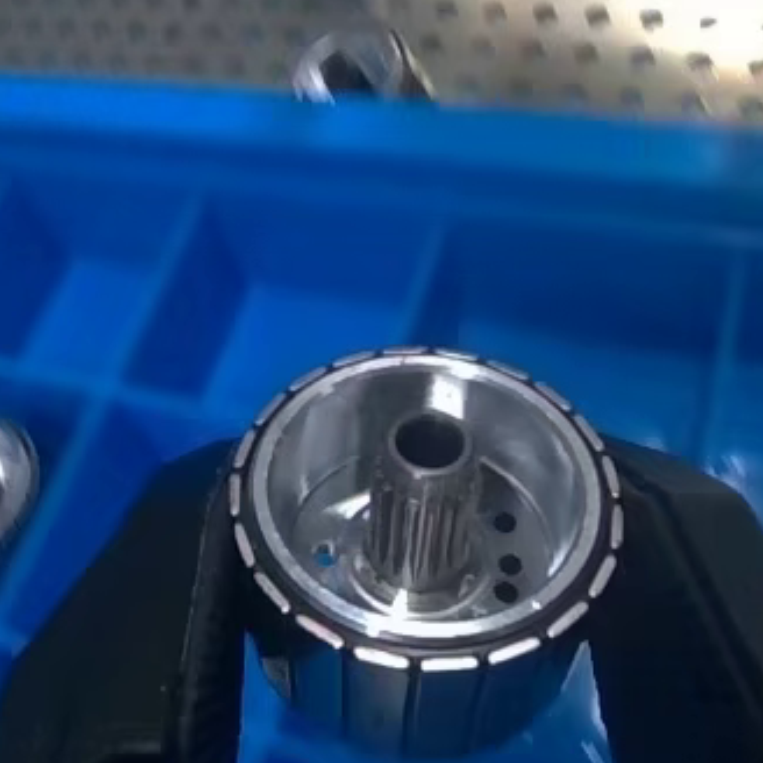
Does a 6.2 centimetres opening suffice to grasp the shiny silver ridged metal roller near <426, 503> across its width? Answer yes or no. yes
For this image, determine the depth of the shiny silver ridged metal roller near <426, 503>. 8.0 centimetres
